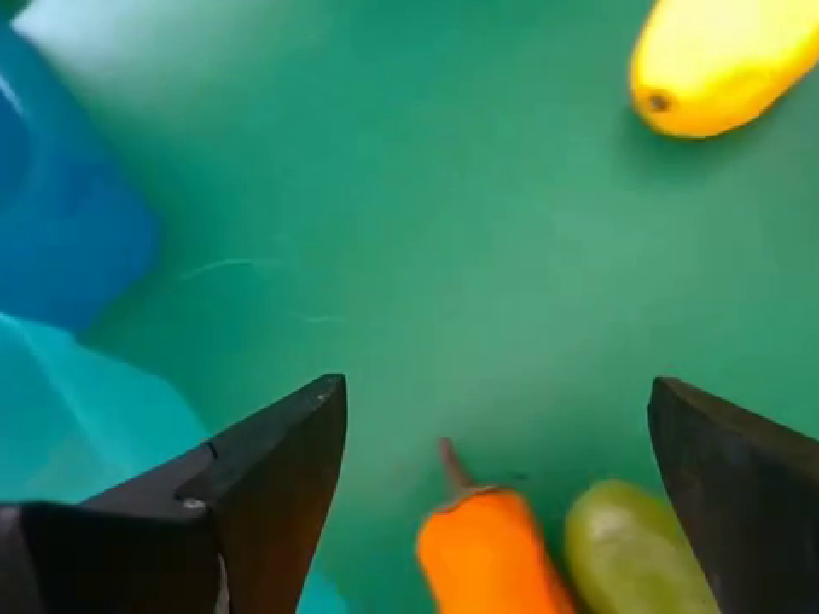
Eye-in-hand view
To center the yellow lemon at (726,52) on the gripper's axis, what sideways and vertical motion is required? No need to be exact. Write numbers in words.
right eight centimetres; up seven centimetres
